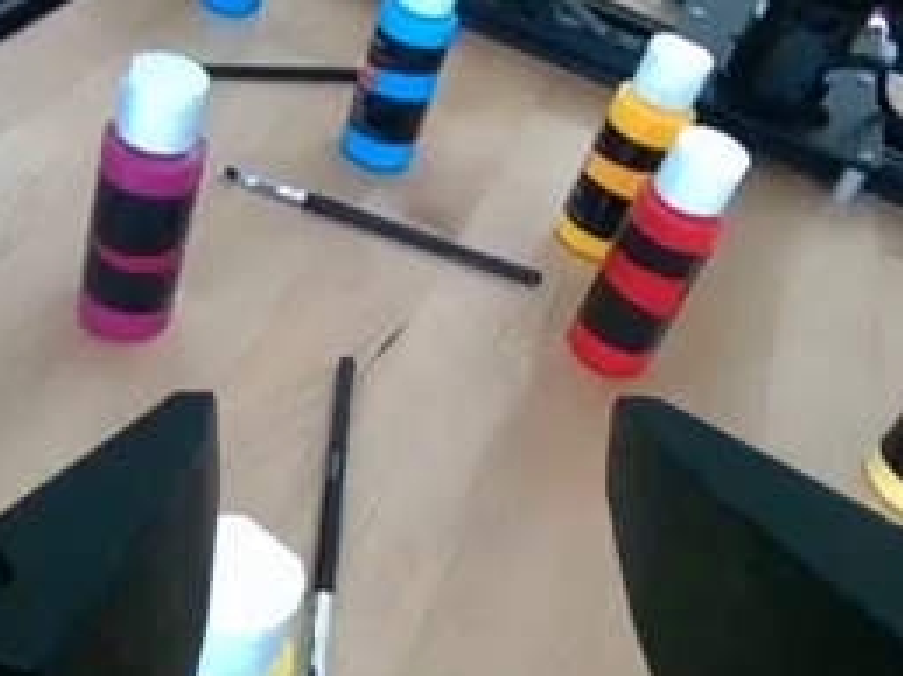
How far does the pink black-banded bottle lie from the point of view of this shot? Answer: 35 cm
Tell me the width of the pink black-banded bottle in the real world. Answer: 3 cm
